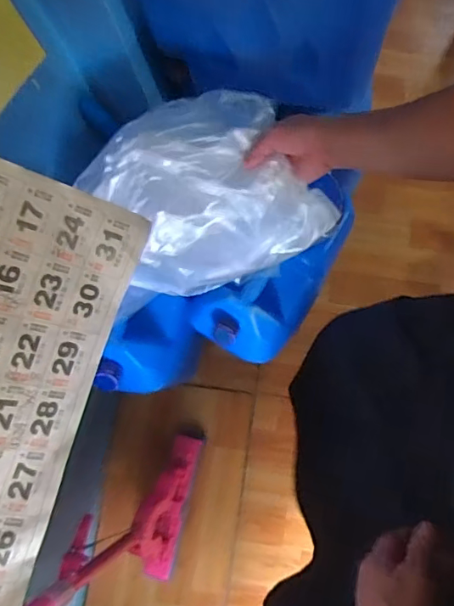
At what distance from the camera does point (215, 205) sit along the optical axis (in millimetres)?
597

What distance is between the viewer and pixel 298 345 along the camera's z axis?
114.5cm

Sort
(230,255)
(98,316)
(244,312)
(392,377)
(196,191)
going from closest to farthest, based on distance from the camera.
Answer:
(98,316) < (392,377) < (196,191) < (230,255) < (244,312)

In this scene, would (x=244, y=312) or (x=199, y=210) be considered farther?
(x=244, y=312)

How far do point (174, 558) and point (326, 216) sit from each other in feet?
2.59

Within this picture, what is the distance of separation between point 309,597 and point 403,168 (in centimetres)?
72.1

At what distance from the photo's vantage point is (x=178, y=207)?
2.008ft

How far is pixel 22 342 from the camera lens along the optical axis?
39.5 centimetres

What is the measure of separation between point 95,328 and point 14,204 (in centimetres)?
11.5

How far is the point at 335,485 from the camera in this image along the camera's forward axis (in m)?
0.94

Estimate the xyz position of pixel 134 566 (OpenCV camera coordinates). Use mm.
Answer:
(-186, 538, 1126)

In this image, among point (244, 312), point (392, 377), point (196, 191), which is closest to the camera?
point (392, 377)

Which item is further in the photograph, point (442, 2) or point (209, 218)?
point (442, 2)

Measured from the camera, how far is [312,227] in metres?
0.64

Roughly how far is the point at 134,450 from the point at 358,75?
0.87m

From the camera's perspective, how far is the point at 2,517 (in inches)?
16.14

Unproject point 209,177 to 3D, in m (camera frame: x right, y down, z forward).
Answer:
(-0.020, -0.148, 0.578)

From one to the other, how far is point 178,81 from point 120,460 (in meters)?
0.79

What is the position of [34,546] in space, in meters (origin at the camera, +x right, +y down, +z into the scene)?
(-0.145, 0.183, 0.420)

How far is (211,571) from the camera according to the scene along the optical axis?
112.5cm

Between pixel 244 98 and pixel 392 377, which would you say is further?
pixel 244 98

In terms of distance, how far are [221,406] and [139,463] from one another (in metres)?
0.21

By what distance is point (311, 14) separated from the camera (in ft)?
1.83
